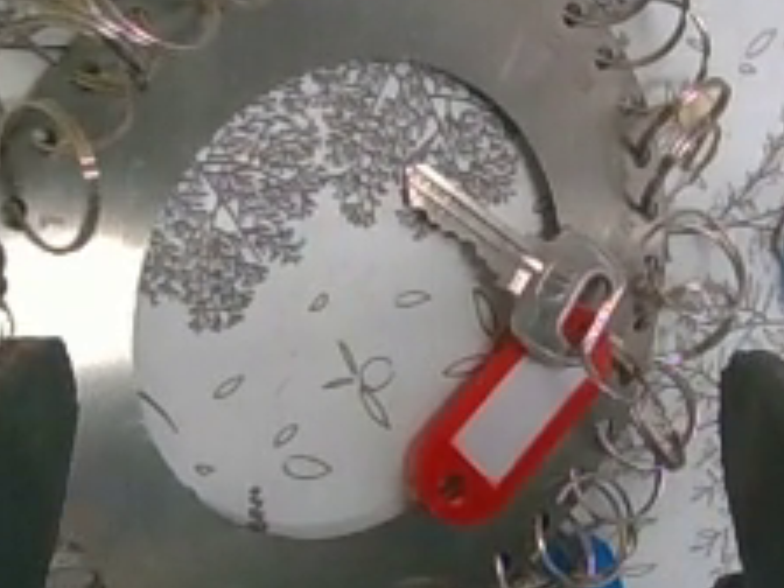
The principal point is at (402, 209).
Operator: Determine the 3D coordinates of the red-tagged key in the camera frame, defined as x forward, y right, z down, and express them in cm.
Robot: [26.1, 2.1, 3.9]
